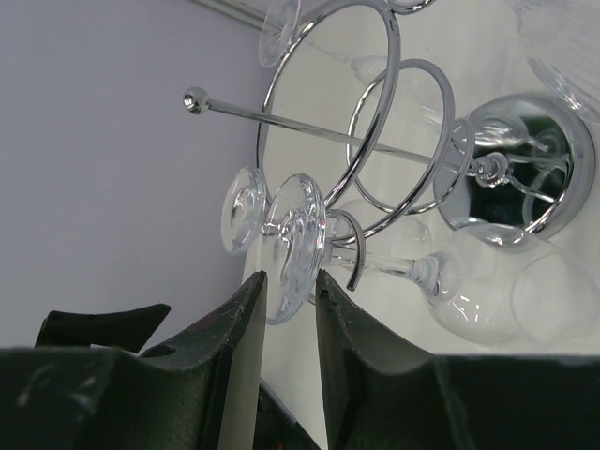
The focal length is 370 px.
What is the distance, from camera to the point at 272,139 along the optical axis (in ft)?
2.572

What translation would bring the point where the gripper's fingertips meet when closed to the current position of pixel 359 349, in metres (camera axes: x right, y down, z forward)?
(0.016, 0.004, -0.075)

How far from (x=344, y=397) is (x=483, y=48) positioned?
0.433 metres

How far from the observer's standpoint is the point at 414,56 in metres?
0.468

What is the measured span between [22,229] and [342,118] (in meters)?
0.609

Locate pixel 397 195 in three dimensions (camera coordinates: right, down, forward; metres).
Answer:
(0.124, -0.042, 0.468)

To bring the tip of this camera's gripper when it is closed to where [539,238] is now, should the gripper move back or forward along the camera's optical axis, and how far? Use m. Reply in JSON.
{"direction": "forward", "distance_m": 0.170}

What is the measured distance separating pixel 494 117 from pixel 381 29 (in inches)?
9.88

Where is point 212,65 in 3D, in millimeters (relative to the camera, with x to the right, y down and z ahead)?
(-187, -349, 782)

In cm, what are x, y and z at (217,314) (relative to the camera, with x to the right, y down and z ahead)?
(-2.2, 2.3, 9.7)

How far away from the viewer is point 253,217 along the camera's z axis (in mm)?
266

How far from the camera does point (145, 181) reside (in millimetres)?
759

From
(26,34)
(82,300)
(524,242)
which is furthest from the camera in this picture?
(82,300)

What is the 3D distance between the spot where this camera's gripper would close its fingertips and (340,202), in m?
0.425

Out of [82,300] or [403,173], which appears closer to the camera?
[403,173]

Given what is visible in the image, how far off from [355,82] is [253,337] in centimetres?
53.7

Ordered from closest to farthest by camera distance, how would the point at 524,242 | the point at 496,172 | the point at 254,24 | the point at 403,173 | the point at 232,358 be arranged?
the point at 232,358 < the point at 524,242 < the point at 496,172 < the point at 403,173 < the point at 254,24

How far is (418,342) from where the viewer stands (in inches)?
16.39

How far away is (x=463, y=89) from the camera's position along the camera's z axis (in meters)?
0.403

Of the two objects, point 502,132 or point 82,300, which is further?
point 82,300

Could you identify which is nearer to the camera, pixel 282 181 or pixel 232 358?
pixel 232 358

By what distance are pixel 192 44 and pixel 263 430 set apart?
750 mm

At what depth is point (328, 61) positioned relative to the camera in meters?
0.634

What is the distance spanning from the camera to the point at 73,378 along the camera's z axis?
33 millimetres

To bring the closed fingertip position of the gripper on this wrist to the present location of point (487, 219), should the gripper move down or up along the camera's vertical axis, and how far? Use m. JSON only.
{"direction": "up", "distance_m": 0.028}

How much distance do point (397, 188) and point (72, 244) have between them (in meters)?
0.625

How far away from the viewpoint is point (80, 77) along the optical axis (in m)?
0.669
